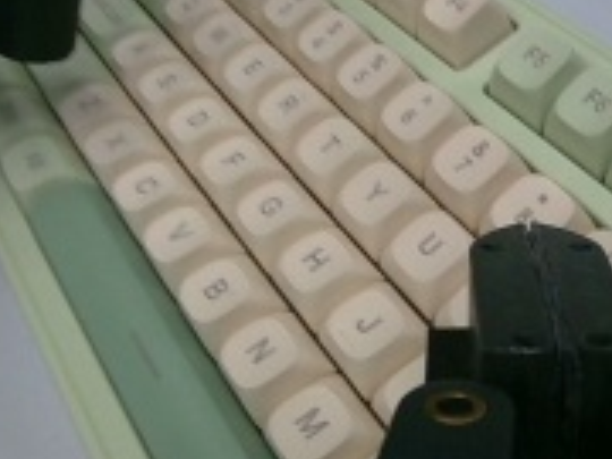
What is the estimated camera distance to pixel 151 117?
0.202 m

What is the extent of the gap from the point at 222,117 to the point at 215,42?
0.093 ft

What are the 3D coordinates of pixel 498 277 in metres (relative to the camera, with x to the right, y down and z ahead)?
(0.023, 0.006, 0.085)

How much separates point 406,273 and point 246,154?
5.3cm

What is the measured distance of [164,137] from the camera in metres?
0.198

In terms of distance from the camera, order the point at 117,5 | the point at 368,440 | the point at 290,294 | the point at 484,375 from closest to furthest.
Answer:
the point at 484,375 < the point at 368,440 < the point at 290,294 < the point at 117,5

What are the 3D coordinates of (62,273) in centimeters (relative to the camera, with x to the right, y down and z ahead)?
(-5.2, 1.0, 17.8)

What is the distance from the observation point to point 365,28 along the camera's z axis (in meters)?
0.190

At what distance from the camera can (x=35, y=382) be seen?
196 millimetres

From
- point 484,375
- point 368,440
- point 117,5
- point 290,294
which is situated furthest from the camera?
point 117,5

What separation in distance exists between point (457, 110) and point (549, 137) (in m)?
0.021

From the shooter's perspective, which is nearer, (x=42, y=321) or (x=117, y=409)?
(x=117, y=409)

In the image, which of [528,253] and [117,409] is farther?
[117,409]

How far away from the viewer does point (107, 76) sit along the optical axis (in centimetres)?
21.5

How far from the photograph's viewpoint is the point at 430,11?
0.581 feet

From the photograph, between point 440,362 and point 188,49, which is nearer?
point 440,362

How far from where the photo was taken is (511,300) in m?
0.080

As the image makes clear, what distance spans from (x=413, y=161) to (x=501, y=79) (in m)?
0.027

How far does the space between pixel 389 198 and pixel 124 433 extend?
0.069 m

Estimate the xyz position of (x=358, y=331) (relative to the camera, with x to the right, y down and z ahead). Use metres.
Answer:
(0.010, 0.019, 0.139)

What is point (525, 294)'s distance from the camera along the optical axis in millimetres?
81

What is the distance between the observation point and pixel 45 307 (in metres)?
0.178

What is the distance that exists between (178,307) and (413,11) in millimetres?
90
